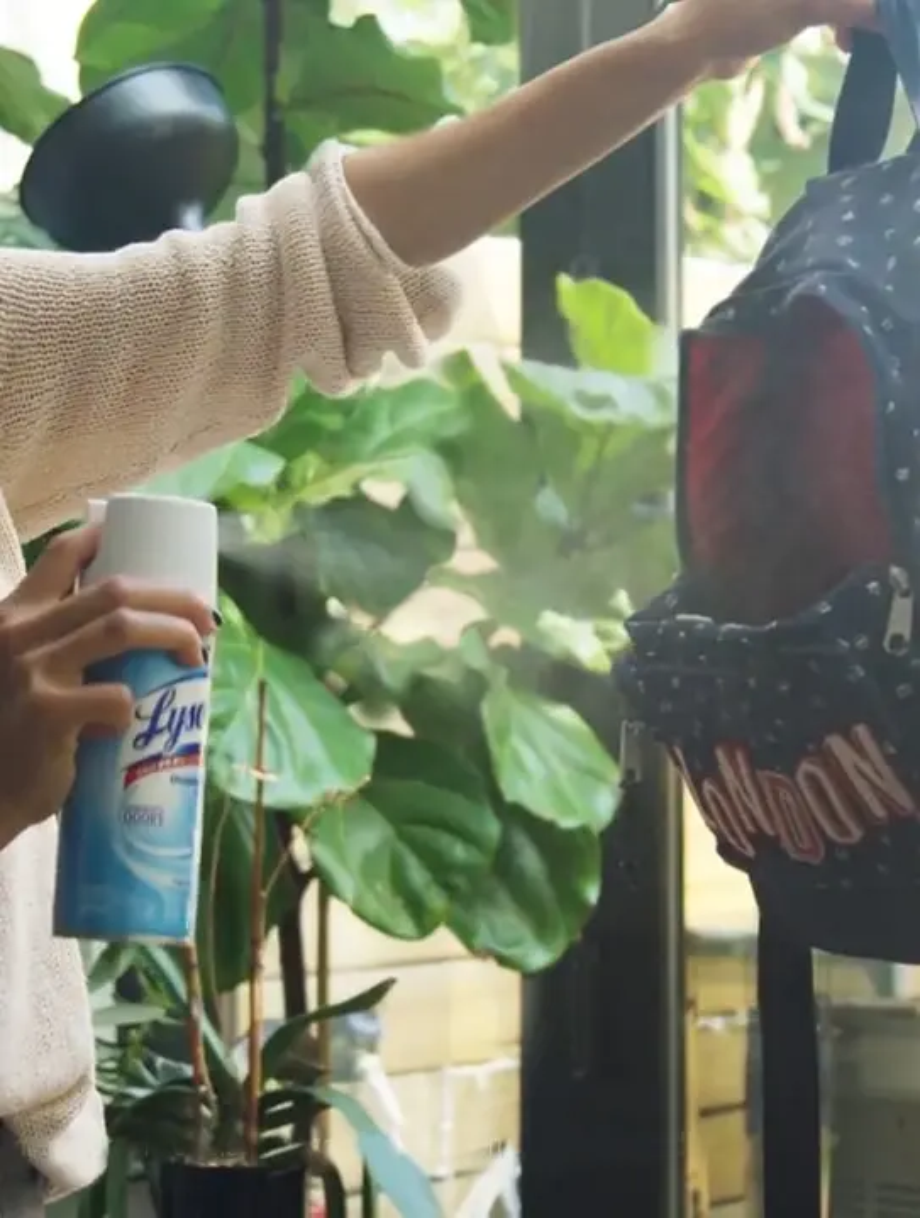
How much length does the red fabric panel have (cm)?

19 centimeters

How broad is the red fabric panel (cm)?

11 centimeters

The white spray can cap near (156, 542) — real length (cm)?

7 centimeters

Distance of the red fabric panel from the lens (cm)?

155 centimeters

